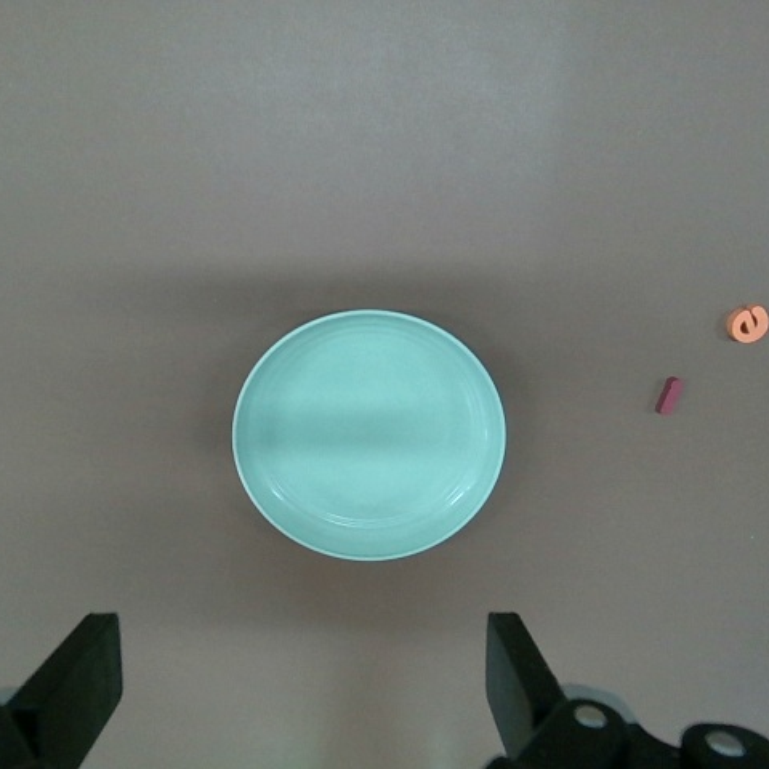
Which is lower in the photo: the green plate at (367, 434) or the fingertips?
the fingertips
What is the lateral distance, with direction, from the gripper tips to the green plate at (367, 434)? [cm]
2.7 centimetres right
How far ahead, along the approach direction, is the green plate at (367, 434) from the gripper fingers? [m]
0.306 metres
